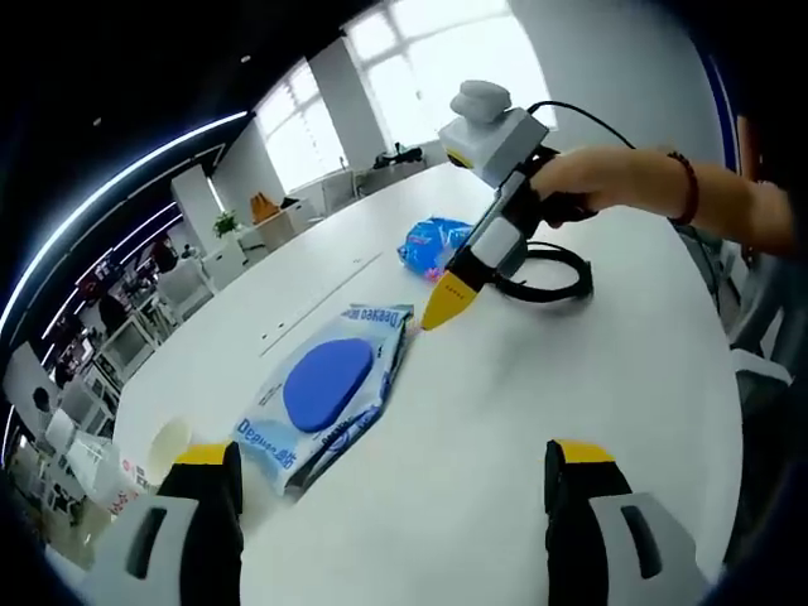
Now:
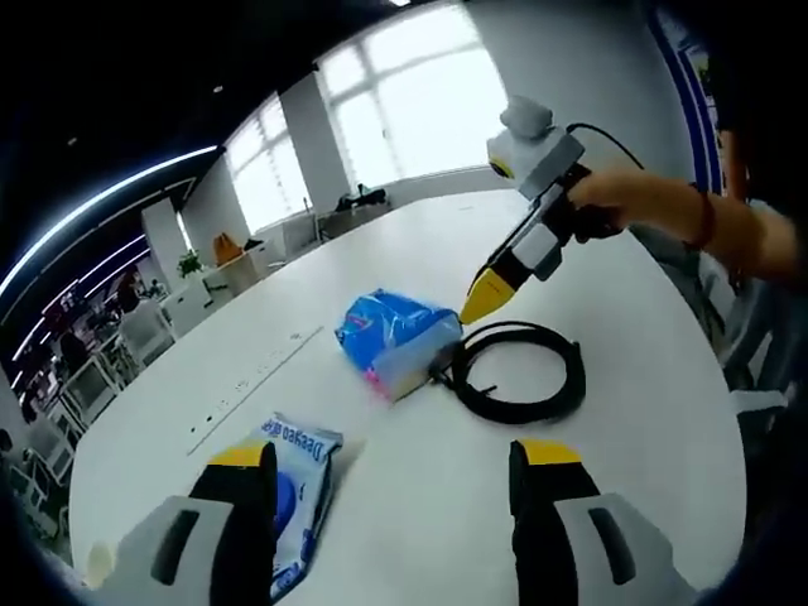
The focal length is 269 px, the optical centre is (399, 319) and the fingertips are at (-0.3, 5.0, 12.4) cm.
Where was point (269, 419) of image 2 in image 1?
[347, 310]
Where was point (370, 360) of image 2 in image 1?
[431, 262]
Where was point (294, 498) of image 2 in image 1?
[372, 358]
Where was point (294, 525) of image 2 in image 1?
[373, 378]
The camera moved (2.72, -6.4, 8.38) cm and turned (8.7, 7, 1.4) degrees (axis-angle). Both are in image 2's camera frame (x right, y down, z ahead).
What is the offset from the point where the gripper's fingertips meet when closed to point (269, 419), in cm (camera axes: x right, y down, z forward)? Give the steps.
In image 1: (347, 310)
Lens distortion: too large to triangulate
Depth by eye ≈ 24.4 cm
Right of the camera ≈ -13.7 cm
Down from the camera ≈ 10.5 cm
Offset = (right, down, depth) − fingertips = (-13.7, 10.5, 24.4) − (-0.3, 5.0, 12.4) = (-13.4, 5.5, 12.0) cm
Would the fingertips close on that exact spot? no
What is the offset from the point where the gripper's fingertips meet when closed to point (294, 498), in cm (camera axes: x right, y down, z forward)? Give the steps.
In image 1: (372, 358)
Lens distortion: too large to triangulate
Depth by eye ≈ 16.5 cm
Right of the camera ≈ -8.3 cm
Down from the camera ≈ 14.0 cm
Offset = (right, down, depth) − fingertips = (-8.3, 14.0, 16.5) − (-0.3, 5.0, 12.4) = (-8.0, 9.0, 4.1) cm
Would the fingertips close on that exact spot? no
